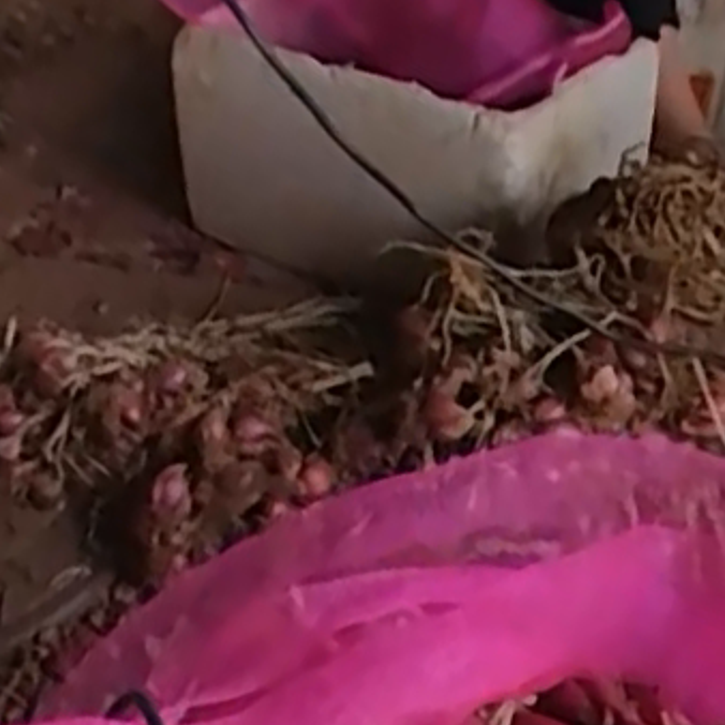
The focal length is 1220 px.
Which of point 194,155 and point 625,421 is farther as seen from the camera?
point 194,155

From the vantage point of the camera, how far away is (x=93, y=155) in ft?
5.63

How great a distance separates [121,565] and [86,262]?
1.724 feet

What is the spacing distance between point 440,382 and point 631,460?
16.1cm

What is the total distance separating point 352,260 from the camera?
4.366 feet

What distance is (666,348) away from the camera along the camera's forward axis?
3.002ft

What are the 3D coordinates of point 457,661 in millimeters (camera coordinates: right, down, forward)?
(36, 114, 460)

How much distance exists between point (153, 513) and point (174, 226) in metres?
0.65

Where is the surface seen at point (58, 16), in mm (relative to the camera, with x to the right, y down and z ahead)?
(-484, -552, 1975)

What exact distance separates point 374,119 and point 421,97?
0.246 ft

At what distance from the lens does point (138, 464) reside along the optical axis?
3.360 feet

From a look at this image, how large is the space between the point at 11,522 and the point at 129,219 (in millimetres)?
606

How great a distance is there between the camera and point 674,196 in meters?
1.02

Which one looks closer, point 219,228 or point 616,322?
point 616,322

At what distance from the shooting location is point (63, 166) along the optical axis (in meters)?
1.70

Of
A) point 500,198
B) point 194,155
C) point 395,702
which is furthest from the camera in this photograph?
point 194,155

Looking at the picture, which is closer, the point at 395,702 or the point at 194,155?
the point at 395,702

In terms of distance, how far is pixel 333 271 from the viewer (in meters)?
1.37

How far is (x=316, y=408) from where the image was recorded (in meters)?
1.04

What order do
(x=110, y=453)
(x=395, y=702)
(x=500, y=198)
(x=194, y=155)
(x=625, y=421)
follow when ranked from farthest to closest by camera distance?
(x=194, y=155) → (x=500, y=198) → (x=110, y=453) → (x=625, y=421) → (x=395, y=702)

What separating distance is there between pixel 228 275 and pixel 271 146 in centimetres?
18.1

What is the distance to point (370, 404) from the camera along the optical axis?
1.01 m

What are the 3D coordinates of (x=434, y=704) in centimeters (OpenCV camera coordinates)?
(2.7, 13.1, 46.2)
